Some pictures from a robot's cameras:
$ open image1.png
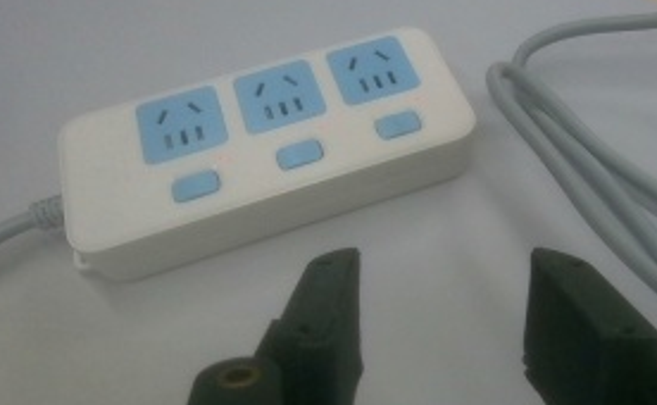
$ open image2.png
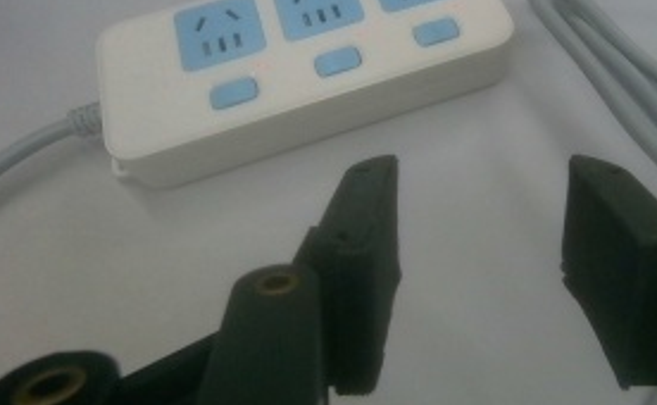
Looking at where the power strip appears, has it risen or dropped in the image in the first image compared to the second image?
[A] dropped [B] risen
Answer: [A] dropped
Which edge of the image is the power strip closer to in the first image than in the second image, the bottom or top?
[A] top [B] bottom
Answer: [B] bottom
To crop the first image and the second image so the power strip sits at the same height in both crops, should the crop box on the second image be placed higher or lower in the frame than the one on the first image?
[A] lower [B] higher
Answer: [B] higher
